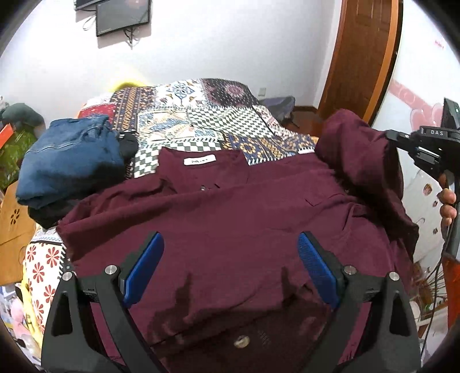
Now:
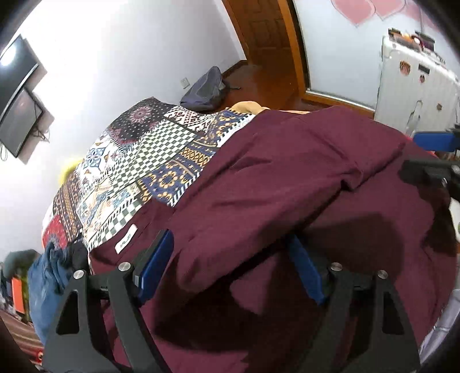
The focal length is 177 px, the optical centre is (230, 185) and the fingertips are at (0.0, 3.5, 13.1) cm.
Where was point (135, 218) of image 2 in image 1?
[218, 153]
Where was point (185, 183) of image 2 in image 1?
[261, 158]
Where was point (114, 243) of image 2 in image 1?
[184, 156]
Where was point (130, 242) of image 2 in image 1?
[203, 164]
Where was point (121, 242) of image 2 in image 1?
[193, 159]
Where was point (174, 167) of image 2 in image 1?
[255, 144]
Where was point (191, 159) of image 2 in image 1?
[268, 148]
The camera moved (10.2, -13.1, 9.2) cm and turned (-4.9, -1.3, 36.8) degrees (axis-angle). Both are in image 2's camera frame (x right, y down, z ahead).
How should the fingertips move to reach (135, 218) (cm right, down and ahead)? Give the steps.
Same point in image 1: (218, 153)
Lens distortion: too large to triangulate
Depth ≈ 27.5 cm
Right of the camera ≈ -16.6 cm
Down from the camera ≈ 5.9 cm
From the fingertips = (right, down, depth) - fingertips = (-16.6, 5.9, 27.5) - (0.0, 3.5, 13.1) = (-16.6, 2.4, 14.4) cm
Between the fingers? no
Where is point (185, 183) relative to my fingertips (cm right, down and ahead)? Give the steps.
Same point in image 1: (261, 158)
Lens distortion: small
Without the rotation = (261, 158) rotated by (4.9, 1.3, -36.8) degrees = (238, 128)
Parallax in y = 128 - 183 = -55 px
Pixels from centre = 128 - 185 = -57 px
Depth = (focal length · move down - pixels from centre · move ahead) / parallax = (177 · (-13.1) - (-57) · 9.2) / (-55) = (-2318.7 - (-524.4)) / (-55) = -1794.3 / (-55) = 32.6 cm
Right of the camera = (x - centre x) · depth / focal length = (185 - 230) · 32.6 / 177 = -8.3 cm
Down from the camera = (y - centre y) · depth / focal length = (183 - 185) · 32.6 / 177 = -0.4 cm
From the fingertips = (right, down, depth) - fingertips = (-8.3, -0.4, 32.6) - (0.0, 3.5, 13.1) = (-8.3, -3.9, 19.5) cm
Between the fingers? no
